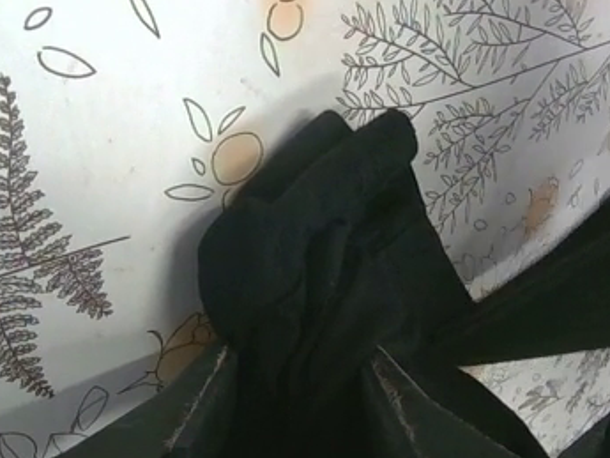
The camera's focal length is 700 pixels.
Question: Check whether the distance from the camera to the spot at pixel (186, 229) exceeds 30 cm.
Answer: No.

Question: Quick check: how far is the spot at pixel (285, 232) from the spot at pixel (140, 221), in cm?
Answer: 2.8 cm.

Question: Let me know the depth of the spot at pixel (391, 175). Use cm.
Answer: 15.1 cm.

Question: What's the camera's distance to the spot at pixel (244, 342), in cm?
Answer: 13.3 cm.

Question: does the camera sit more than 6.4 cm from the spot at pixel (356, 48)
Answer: Yes.

